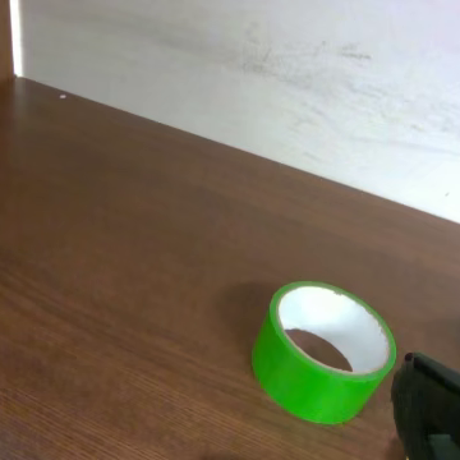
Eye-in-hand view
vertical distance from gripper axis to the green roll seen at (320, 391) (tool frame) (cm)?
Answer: down: 13.4 cm
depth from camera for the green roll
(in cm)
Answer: 26.1 cm
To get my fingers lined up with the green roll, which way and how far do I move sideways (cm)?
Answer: right: 7.6 cm
